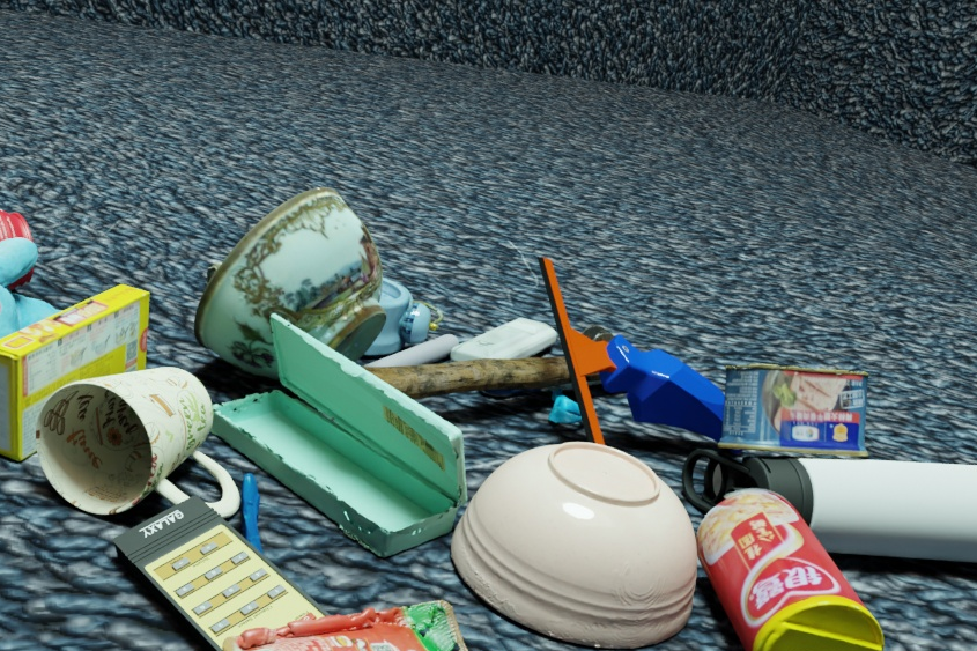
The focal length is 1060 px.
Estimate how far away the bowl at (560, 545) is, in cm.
64.1
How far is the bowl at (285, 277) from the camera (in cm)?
81.3
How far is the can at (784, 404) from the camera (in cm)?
73.5
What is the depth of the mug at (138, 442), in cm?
65.8
